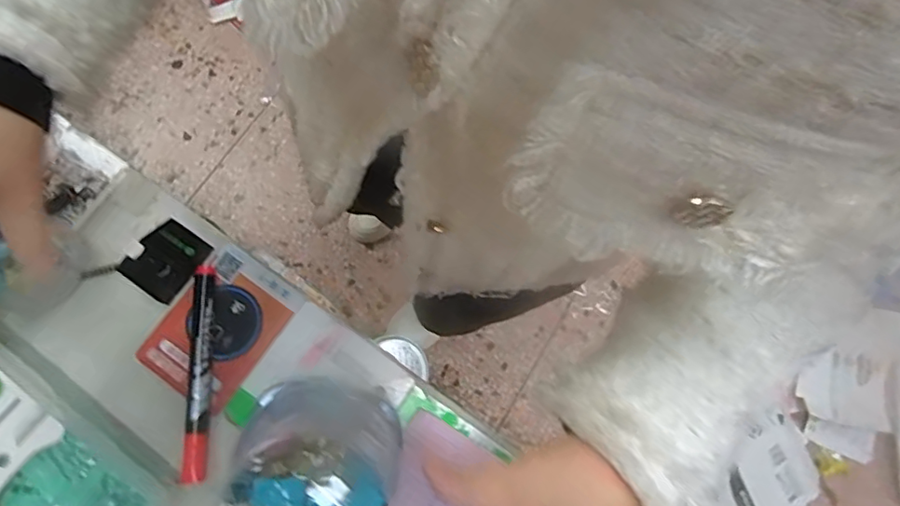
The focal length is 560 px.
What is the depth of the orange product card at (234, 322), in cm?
40.6
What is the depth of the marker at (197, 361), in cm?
39.0
